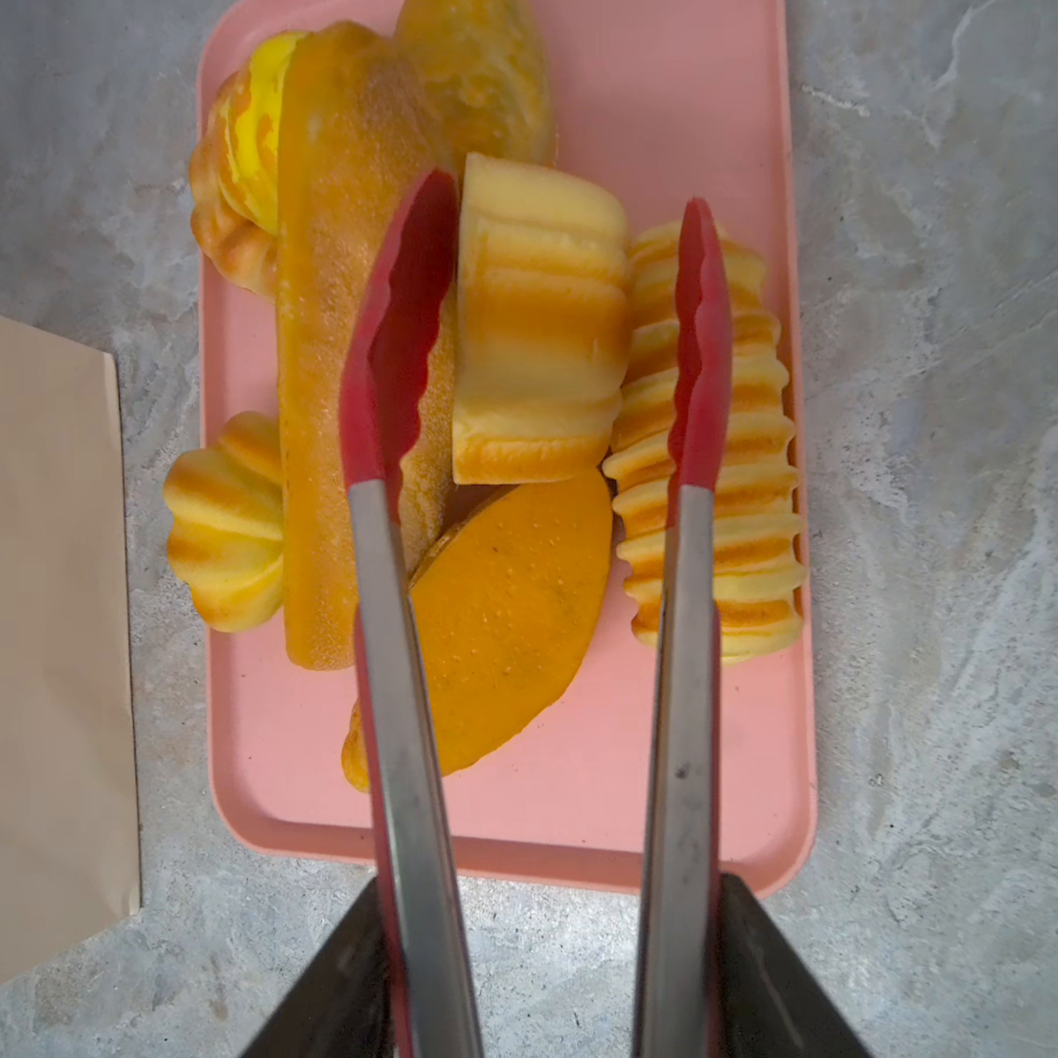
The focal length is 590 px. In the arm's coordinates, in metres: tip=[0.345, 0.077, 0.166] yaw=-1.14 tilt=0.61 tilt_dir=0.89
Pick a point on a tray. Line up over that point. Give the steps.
Tray: pixel (561, 805)
Going straight down, the gripper lands at: (655, 735)
Error right in the picture ≈ -0.040 m
Error up in the picture ≈ -0.029 m
Picture right, in the arm's axes = (cos(yaw), sin(yaw)) = (cos(-1.14), sin(-1.14)) = (0.418, -0.909)
Picture up, in the arm's axes = (-sin(yaw), cos(yaw)) = (0.909, 0.418)
Move = error right × picture right + error up × picture up = -0.040 × (0.418, -0.909) + (-0.029) × (0.909, 0.418) = (-0.043, 0.024) m
New position = tip + move = (0.345, 0.077) + (-0.043, 0.024) = (0.302, 0.101) m
Distance to move = √((-0.043)² + 0.024²) = 0.049 m
Lined up before moving (within 0.02 m)? 0.049 ≥ 0.02, so no
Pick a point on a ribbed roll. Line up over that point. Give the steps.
Ribbed roll: pixel (540, 329)
Going straight down, the gripper lands at: (655, 735)
Error right in the picture ≈ -0.015 m
Error up in the picture ≈ 0.110 m
Picture right, in the arm's axes = (cos(yaw), sin(yaw)) = (cos(-1.14), sin(-1.14)) = (0.418, -0.909)
Picture up, in the arm's axes = (-sin(yaw), cos(yaw)) = (0.909, 0.418)
Move = error right × picture right + error up × picture up = -0.015 × (0.418, -0.909) + 0.110 × (0.909, 0.418) = (0.094, 0.060) m
New position = tip + move = (0.345, 0.077) + (0.094, 0.060) = (0.439, 0.137) m
Distance to move = √(0.094² + 0.060²) = 0.112 m
Lined up before moving (within 0.02 m)? 0.112 ≥ 0.02, so no
